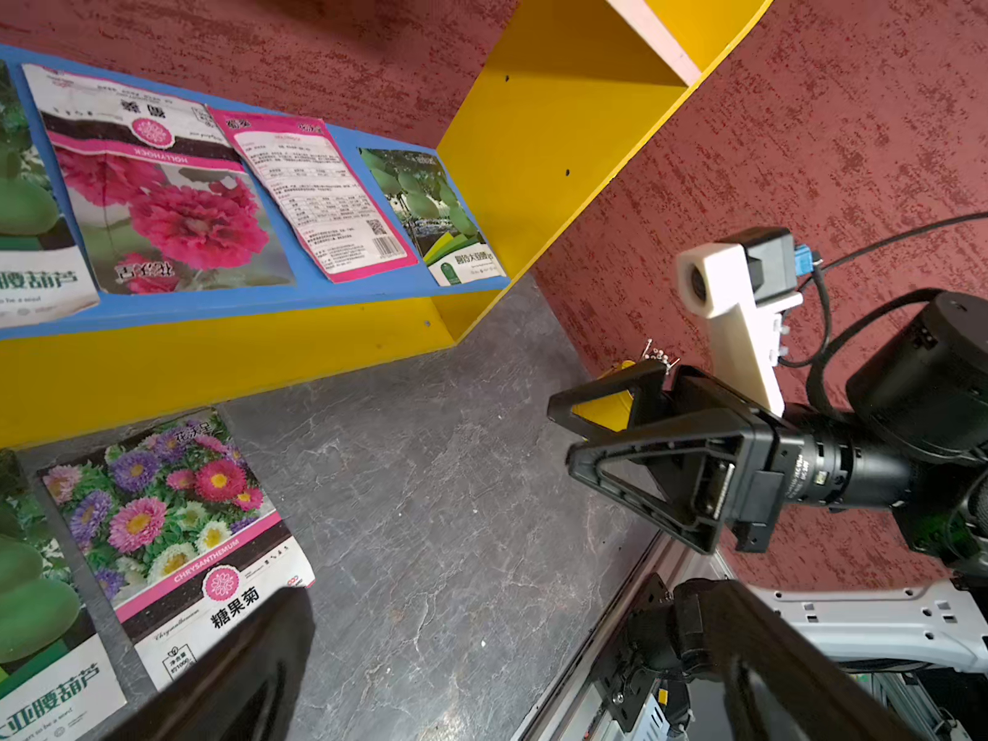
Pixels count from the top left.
end effector lateral offset to the blue board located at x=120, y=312:
9in left
